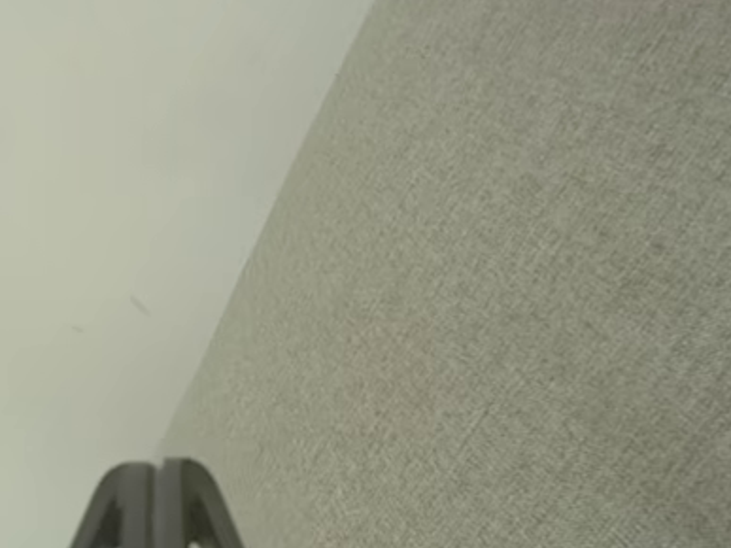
Query: Please tell me whether the spot at pixel (14, 386) or the spot at pixel (374, 274) is farther from the camera. Use a full sentence.
Result: Out of the spot at pixel (14, 386) and the spot at pixel (374, 274), the one further from the camera is the spot at pixel (14, 386).
Query: So how far is the spot at pixel (297, 12) from the spot at pixel (350, 218) (centimetres)? Use a full sentence.
Result: The vector from the spot at pixel (297, 12) to the spot at pixel (350, 218) has a length of 26.5 cm.
Query: What's the distance to the spot at pixel (246, 87) from the camera position (centimetres)? Use a full sentence.
Result: From where the picture was taken, the spot at pixel (246, 87) is about 62.5 cm away.
